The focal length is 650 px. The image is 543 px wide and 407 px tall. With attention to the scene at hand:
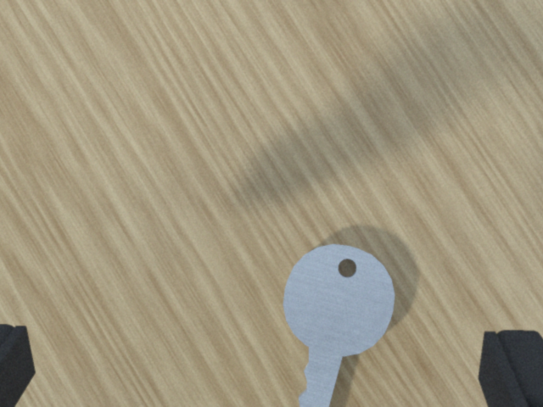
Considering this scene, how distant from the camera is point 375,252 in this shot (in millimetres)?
142

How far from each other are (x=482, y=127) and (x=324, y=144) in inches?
1.36

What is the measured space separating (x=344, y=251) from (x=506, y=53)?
56 millimetres

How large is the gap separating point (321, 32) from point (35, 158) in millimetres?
70

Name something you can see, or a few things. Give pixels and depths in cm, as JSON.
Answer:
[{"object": "key", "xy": [335, 313], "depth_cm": 13.8}]

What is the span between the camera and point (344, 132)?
0.144m

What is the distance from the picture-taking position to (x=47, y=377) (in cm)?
14.7

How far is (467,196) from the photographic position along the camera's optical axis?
0.141 meters

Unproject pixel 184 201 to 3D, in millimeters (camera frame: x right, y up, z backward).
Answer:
(-19, 0, -147)

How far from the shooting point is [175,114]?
0.148 meters

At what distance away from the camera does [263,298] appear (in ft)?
0.471

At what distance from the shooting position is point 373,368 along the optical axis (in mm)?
140

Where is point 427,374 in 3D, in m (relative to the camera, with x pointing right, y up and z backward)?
(0.033, -0.037, -0.139)

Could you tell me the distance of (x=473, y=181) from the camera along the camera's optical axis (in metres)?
0.141
